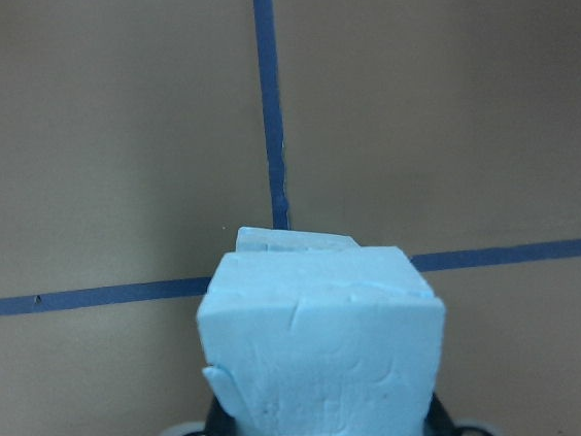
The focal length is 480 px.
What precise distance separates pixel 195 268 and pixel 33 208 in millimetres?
94

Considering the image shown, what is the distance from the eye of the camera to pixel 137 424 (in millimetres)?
272

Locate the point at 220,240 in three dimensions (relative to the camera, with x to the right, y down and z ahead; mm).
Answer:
(-39, 13, 264)

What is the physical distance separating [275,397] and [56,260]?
189 mm

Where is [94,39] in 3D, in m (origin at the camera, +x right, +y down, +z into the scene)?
(-0.104, -0.094, 0.252)

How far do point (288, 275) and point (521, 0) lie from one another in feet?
0.71

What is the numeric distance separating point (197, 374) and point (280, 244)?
0.310ft

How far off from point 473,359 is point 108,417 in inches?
8.34

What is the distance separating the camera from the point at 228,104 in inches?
10.12

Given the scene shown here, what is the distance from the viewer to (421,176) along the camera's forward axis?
0.26 meters

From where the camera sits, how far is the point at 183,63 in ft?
0.83

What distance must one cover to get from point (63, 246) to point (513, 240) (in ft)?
0.82

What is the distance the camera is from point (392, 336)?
0.12 metres

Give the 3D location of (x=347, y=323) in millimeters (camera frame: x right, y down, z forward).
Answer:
(14, 26, 119)

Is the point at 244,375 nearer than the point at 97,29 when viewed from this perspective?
Yes

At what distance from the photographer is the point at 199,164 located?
259mm

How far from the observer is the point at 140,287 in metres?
0.27

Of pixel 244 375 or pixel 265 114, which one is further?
pixel 265 114

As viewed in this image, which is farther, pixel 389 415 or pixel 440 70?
pixel 440 70

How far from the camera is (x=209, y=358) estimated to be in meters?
0.12

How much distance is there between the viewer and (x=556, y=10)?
257mm
